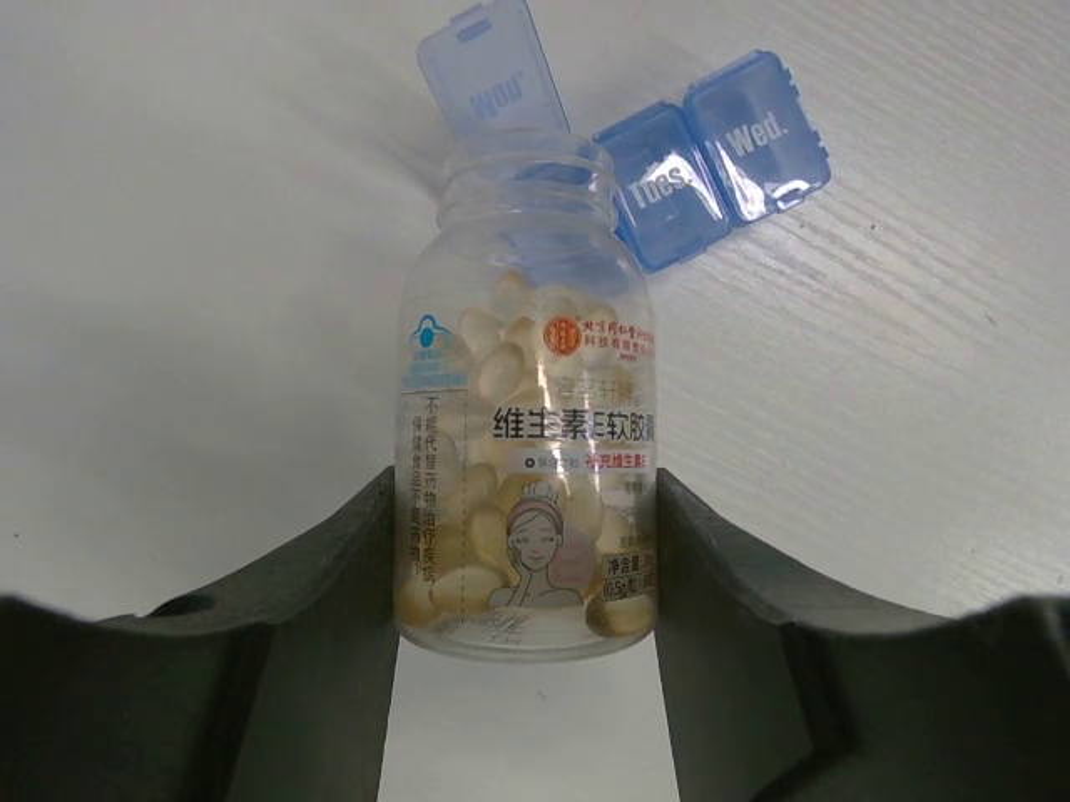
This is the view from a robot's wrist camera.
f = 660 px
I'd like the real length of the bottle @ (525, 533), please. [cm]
~9.2cm.
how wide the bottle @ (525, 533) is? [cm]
~4.7cm.
